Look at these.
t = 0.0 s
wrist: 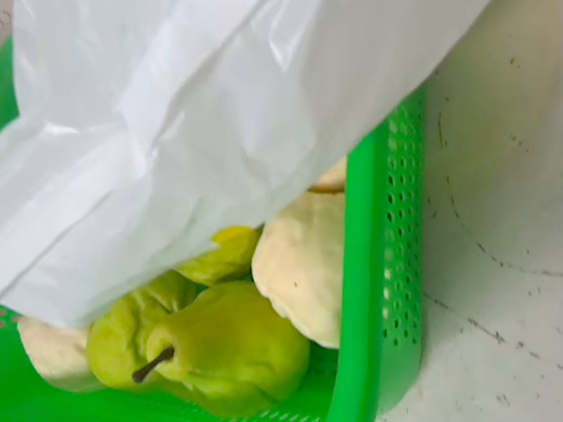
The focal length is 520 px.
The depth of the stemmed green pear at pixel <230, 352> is two hundred fifty millimetres.
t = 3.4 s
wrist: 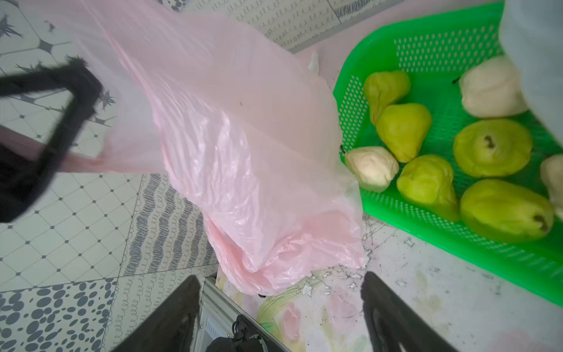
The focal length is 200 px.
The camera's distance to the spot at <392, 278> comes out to three hundred twenty-six millimetres.
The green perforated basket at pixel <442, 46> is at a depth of two hundred eighty-two millimetres.
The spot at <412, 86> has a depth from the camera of three hundred fifty millimetres.
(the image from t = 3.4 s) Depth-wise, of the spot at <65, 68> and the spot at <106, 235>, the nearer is the spot at <65, 68>.
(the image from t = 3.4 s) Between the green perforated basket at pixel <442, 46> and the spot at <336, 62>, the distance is two hundred thirty-six millimetres.
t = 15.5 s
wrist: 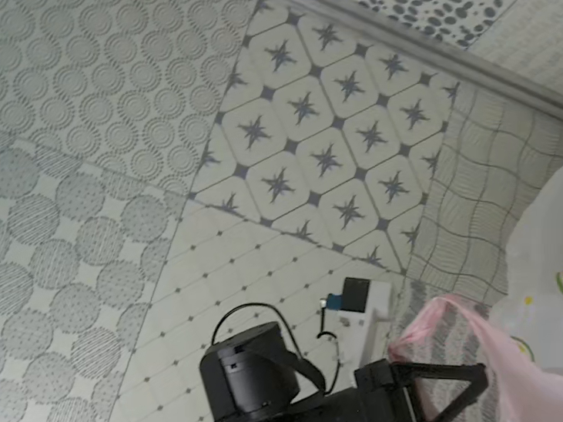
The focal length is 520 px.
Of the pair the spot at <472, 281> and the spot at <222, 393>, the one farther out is the spot at <472, 281>.
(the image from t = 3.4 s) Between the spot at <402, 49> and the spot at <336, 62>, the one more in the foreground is the spot at <402, 49>.
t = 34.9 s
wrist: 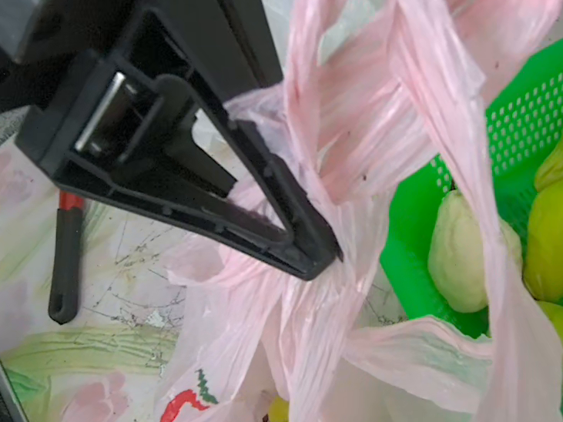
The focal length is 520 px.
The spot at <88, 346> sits five hundred eighteen millimetres from the camera.
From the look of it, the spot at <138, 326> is five hundred seven millimetres from the camera.
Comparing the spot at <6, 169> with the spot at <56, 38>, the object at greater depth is the spot at <6, 169>.
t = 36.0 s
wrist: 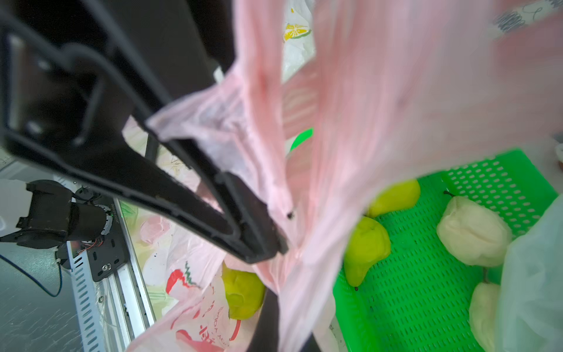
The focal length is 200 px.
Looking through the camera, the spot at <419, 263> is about two hundred ninety-three millimetres away.
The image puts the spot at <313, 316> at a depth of sixty-nine millimetres.
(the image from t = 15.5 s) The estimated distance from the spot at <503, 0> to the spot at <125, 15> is five hundred twenty millimetres.
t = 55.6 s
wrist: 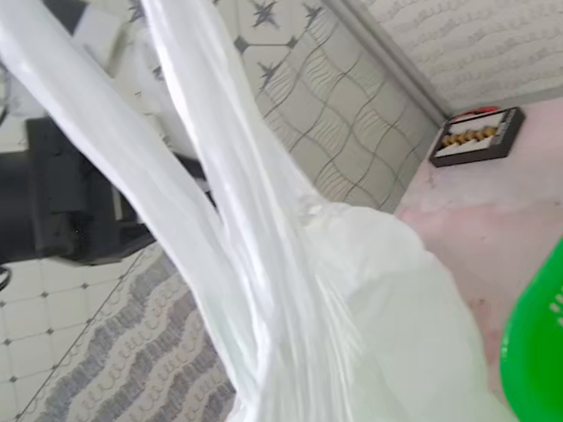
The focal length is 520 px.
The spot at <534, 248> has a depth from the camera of four hundred ninety-two millimetres.
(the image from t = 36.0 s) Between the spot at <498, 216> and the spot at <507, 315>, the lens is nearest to the spot at <507, 315>.
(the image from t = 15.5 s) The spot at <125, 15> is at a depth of seven hundred ninety-two millimetres.
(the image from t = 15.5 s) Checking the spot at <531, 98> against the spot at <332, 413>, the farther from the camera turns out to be the spot at <531, 98>.
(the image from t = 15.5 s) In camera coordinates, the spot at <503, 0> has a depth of six hundred thirty-two millimetres.
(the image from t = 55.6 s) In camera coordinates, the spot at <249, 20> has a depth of seven hundred forty-nine millimetres.
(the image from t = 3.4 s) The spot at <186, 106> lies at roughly one hundred thirty millimetres from the camera.
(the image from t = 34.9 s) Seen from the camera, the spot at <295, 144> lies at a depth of one hundred thirty-seven millimetres.
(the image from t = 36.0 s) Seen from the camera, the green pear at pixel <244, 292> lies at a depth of two hundred sixty-seven millimetres.
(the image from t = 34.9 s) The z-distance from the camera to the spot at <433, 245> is three hundred seventy-four millimetres.
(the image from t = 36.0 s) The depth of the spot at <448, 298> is two hundred seventy-six millimetres.
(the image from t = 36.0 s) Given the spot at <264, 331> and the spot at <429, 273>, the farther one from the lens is the spot at <429, 273>.
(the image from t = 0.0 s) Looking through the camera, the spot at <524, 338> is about two hundred seven millimetres away.
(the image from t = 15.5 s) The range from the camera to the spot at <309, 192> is seven hundred eighty millimetres.
